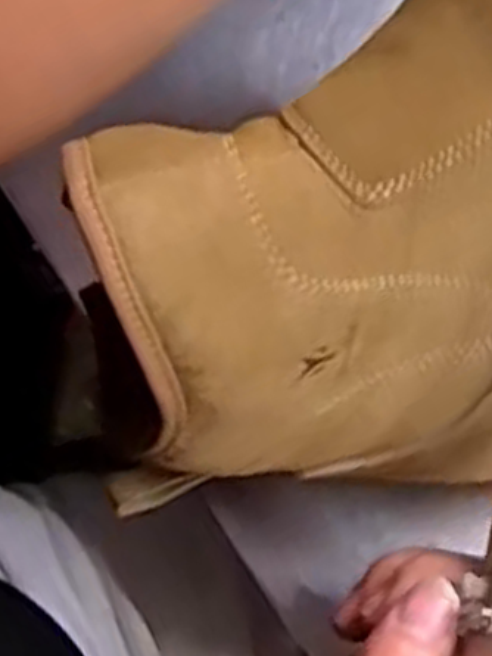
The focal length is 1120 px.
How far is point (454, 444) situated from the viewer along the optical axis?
0.353 metres

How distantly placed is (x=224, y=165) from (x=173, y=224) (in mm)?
22

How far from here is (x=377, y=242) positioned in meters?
0.299

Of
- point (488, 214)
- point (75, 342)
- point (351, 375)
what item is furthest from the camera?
point (75, 342)

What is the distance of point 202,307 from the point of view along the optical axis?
286 millimetres

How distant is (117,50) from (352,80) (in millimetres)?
99

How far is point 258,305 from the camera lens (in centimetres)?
29.0

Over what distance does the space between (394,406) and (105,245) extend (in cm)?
10.9

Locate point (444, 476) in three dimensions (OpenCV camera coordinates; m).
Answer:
(0.064, 0.047, 0.361)

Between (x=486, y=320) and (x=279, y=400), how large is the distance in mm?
64

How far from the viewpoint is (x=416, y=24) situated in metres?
0.299

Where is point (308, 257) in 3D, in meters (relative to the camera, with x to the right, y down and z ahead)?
(0.016, -0.019, 0.292)

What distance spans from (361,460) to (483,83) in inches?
5.16

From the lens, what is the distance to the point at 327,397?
13.19 inches

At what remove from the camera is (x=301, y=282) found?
29.2 cm

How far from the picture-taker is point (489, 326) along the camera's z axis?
0.321 meters

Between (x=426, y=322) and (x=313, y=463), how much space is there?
66 millimetres

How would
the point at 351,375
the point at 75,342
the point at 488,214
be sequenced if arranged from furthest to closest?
1. the point at 75,342
2. the point at 351,375
3. the point at 488,214

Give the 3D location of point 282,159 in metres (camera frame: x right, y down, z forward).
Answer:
(0.009, -0.045, 0.293)

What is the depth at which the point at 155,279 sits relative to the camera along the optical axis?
11.10 inches

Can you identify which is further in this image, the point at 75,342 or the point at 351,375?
the point at 75,342
